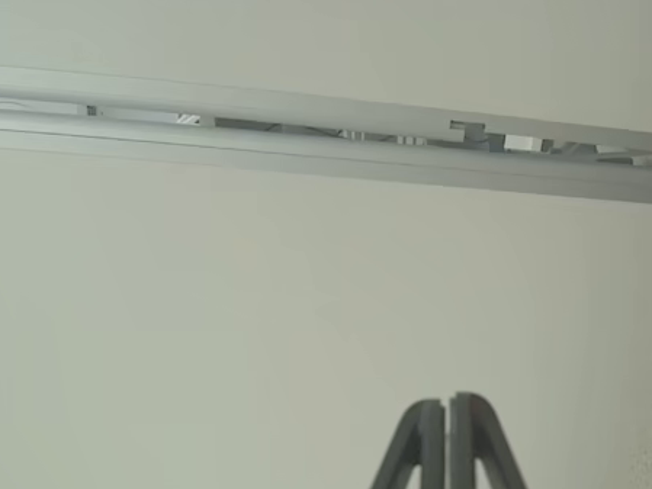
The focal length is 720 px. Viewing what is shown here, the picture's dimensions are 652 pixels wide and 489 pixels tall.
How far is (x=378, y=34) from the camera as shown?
56.2cm

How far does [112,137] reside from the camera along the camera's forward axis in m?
0.628

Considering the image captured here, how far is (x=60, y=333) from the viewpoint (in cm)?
71.1

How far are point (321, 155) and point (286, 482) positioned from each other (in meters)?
0.346

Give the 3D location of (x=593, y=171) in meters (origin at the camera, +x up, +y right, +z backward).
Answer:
(0.060, 0.217, -0.563)

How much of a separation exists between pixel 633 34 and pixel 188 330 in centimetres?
46.2

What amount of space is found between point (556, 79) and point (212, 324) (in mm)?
373

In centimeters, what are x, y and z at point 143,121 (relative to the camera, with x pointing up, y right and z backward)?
(10.0, -14.8, -62.4)

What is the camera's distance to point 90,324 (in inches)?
27.62

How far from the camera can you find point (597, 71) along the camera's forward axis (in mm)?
540

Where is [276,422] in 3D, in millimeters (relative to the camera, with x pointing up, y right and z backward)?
(-176, -48, -708)

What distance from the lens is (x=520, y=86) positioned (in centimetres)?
55.5

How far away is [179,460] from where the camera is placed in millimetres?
742

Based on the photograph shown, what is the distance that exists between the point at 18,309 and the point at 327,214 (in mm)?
312

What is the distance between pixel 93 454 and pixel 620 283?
54.9 cm

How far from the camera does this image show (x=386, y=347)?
0.658 metres

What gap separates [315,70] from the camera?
22.87 inches

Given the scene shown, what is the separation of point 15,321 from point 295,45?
0.376 metres
